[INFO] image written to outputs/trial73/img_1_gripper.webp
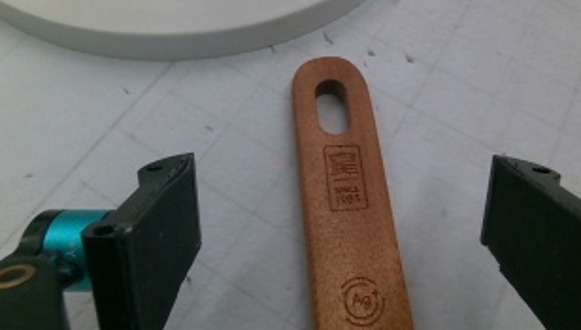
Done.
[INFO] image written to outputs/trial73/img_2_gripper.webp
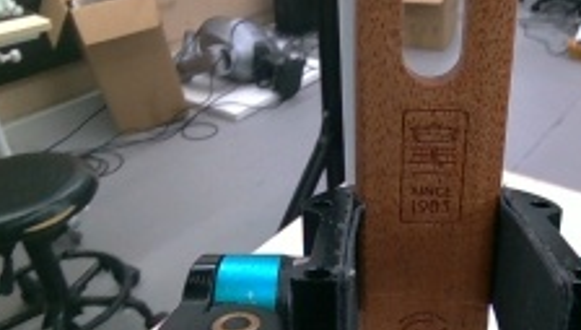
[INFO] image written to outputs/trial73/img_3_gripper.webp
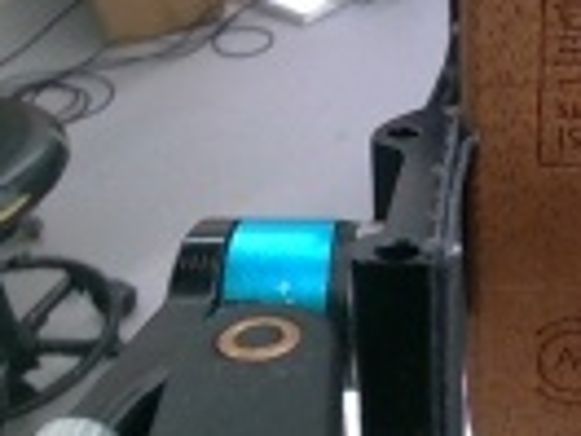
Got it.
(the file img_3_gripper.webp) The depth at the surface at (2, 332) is 1.355 m.
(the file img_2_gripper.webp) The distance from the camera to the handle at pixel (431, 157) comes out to 0.090 m.
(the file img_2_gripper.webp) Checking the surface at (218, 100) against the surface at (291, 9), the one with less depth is the surface at (218, 100).
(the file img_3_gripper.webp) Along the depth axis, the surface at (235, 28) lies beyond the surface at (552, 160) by 2.289 m.
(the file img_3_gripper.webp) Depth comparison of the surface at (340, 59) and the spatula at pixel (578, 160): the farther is the surface at (340, 59).
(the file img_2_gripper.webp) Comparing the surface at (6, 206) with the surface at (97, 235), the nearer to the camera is the surface at (6, 206).
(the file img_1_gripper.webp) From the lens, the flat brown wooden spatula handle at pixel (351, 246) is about 0.110 m away.
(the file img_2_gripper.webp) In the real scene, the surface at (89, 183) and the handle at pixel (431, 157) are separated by 1.195 m, point to point.
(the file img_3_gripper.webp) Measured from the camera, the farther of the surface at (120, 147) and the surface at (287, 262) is the surface at (120, 147).
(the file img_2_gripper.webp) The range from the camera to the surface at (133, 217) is 1.844 m.
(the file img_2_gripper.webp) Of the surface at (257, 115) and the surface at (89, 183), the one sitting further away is the surface at (257, 115).
